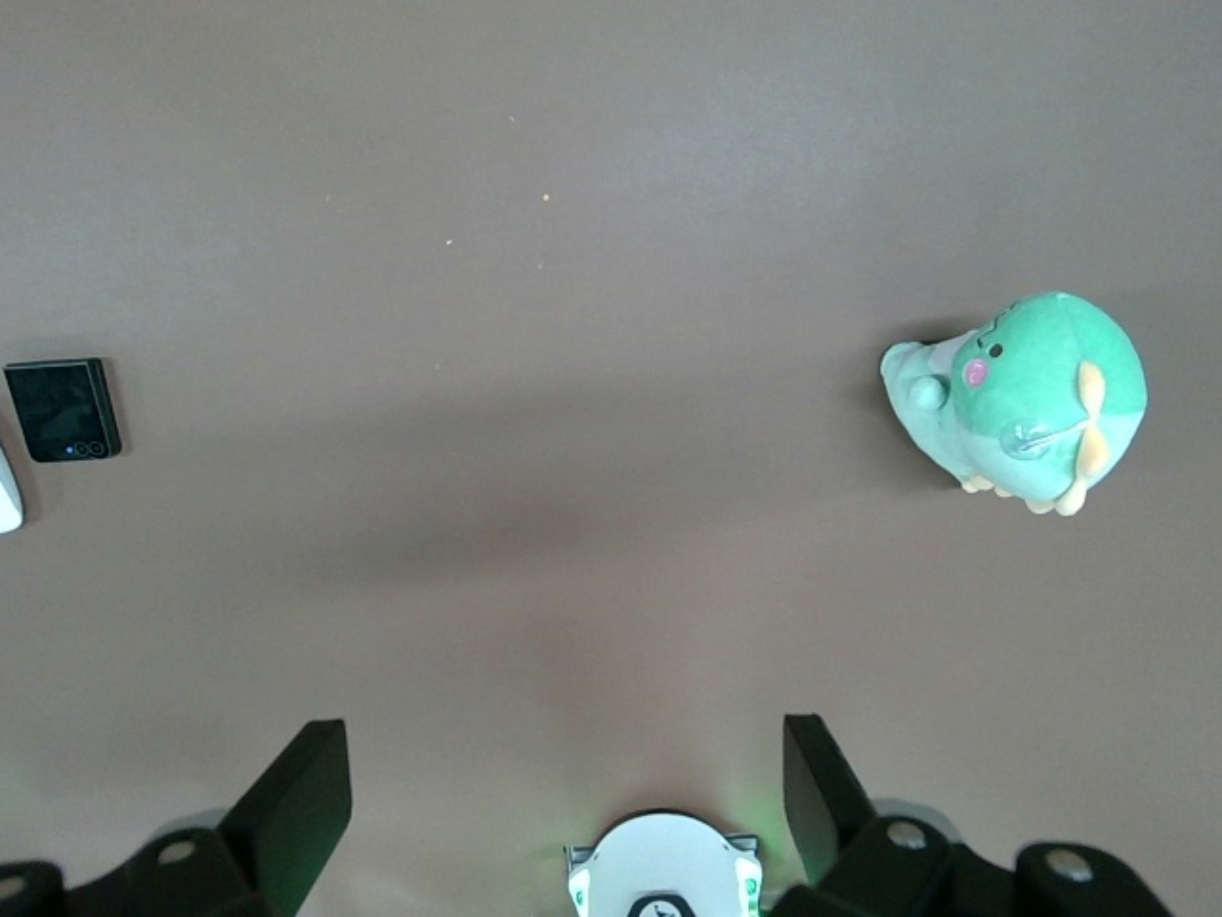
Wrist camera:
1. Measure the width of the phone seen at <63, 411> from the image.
7.7 centimetres
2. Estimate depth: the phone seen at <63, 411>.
60.1 centimetres
